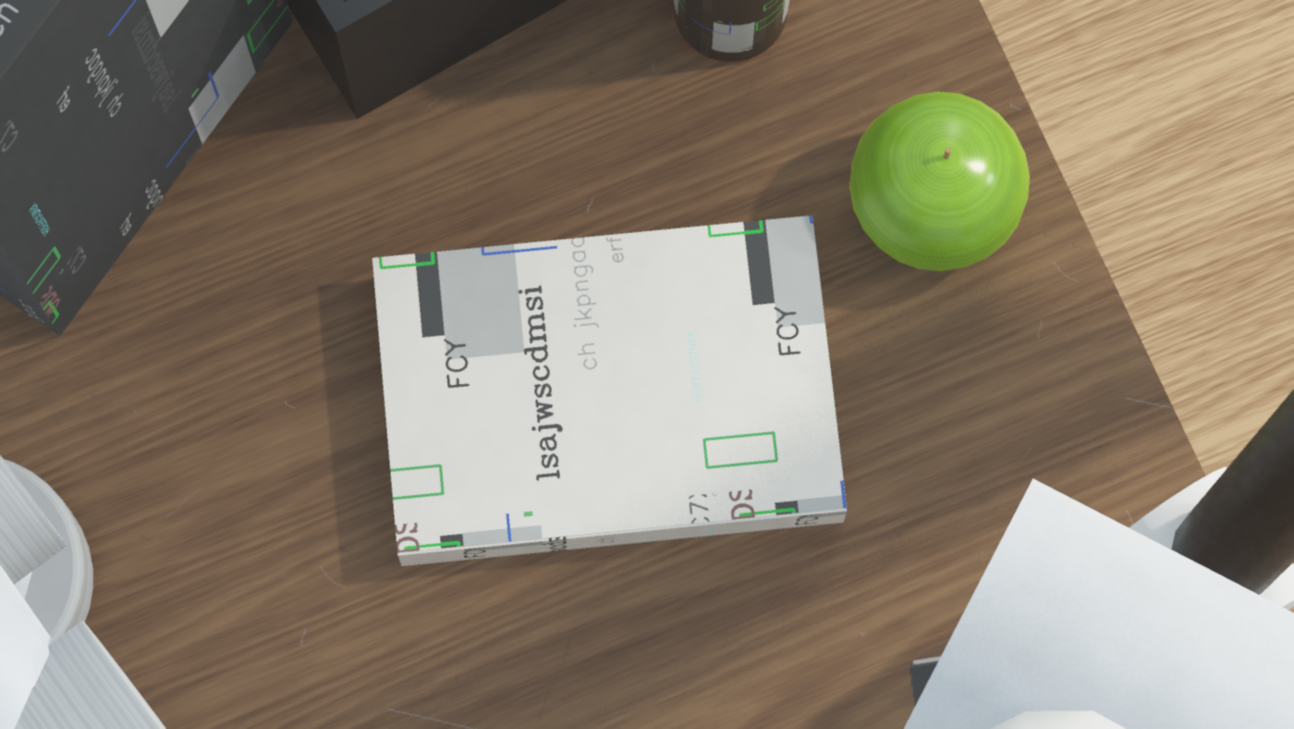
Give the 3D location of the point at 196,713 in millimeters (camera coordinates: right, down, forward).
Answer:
(-199, 154, 1559)

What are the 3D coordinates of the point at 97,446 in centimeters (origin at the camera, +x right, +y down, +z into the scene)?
(-24.7, 3.7, 158.8)

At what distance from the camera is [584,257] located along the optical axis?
5.193 ft

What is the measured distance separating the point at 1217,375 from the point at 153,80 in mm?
1241

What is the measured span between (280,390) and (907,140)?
30.4 cm

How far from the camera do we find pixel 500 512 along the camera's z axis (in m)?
1.554

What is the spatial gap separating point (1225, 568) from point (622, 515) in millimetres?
304

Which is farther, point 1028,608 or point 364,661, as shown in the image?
point 364,661

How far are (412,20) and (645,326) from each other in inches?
6.71

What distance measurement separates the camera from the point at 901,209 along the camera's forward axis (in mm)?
1549

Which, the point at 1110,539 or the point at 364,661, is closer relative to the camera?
the point at 1110,539

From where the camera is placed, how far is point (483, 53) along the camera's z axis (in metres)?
1.634

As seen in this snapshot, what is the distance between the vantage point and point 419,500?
5.104ft

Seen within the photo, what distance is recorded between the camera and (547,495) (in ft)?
5.106

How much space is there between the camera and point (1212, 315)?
2.579 m

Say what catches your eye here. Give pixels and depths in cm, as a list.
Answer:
- book (607, 390): 156.8 cm

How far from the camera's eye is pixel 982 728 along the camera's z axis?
89.1 centimetres

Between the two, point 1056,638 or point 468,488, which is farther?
point 468,488
